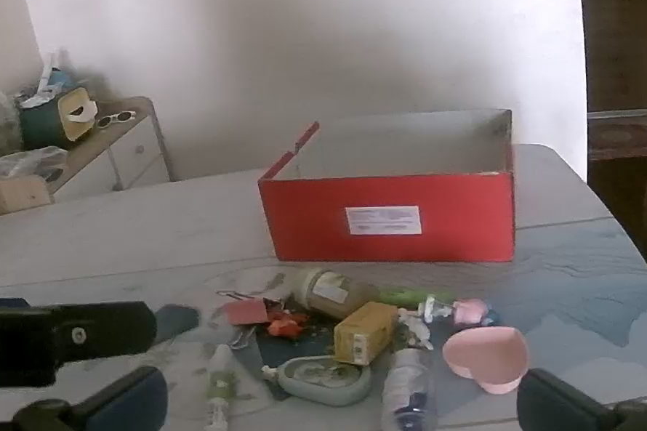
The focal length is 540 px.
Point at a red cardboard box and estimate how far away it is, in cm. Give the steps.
Position in the image: (419, 185)
Edge pixels: (259, 185), (512, 185)
Size in the image = 512 − 259 = 253 px
Physical size ≈ 26.5 cm
Depth = focal length × physical size ÷ size in the image = 540 × 26.5 ÷ 253 = 56.6 cm
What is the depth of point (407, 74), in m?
1.410
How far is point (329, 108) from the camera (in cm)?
147.7
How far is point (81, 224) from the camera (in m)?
0.855
